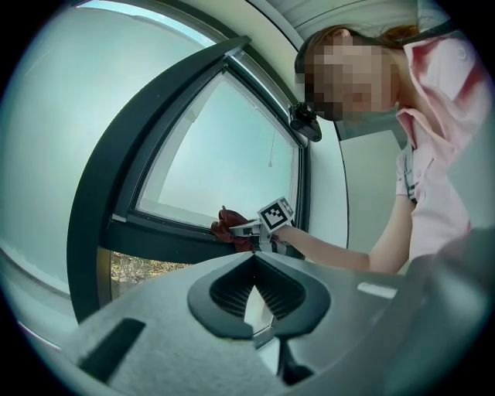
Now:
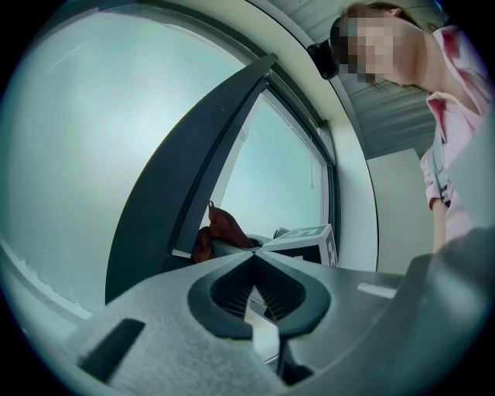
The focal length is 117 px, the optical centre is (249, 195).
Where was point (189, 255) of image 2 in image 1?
[125, 219]
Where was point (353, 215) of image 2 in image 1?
[322, 196]
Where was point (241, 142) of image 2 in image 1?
[189, 122]
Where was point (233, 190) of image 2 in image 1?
[179, 168]
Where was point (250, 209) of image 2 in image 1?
[197, 186]
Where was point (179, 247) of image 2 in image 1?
[117, 213]
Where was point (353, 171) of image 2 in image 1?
[325, 152]
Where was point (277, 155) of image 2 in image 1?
[233, 134]
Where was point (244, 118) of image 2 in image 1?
[186, 100]
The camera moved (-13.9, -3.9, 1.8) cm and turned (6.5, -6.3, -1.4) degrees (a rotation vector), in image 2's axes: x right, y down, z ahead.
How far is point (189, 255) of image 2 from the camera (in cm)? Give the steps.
In image 1: (125, 219)
Lens distortion: too large to triangulate
Depth by eye ≈ 17.8 cm
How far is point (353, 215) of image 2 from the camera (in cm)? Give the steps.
In image 1: (322, 196)
Lens distortion: too large to triangulate
Depth by eye ≈ 65.5 cm
